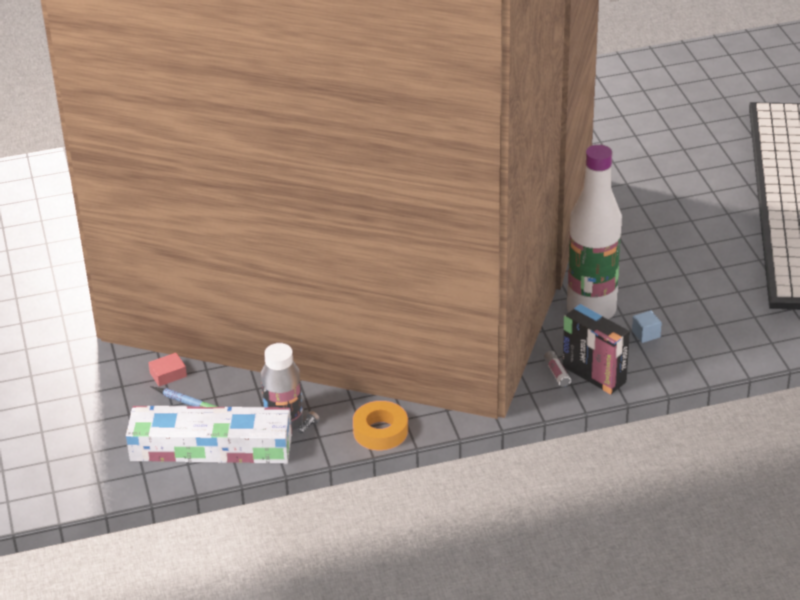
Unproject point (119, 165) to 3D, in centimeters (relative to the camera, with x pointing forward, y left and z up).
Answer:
(212.5, 31.1, 14.9)

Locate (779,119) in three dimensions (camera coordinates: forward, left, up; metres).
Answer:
(2.608, -0.516, 0.246)

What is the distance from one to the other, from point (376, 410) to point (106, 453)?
308 millimetres

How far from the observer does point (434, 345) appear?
7.045ft

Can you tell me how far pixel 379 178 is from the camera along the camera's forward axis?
6.634 feet

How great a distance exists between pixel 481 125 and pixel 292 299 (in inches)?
14.01

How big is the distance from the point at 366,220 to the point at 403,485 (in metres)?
1.065

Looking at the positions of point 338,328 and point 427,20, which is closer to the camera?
point 427,20

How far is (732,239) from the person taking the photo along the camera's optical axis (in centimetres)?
243.4

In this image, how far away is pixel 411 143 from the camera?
77.95 inches

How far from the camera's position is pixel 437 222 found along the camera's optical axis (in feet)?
6.676

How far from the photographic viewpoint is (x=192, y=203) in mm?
2126

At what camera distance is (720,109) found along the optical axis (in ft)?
8.728

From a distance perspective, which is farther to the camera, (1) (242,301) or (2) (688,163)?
(2) (688,163)

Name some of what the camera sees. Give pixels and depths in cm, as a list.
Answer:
- cube (646, 326): 226.9 cm

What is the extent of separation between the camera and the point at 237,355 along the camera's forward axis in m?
2.255

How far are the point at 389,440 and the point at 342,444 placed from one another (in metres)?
0.056
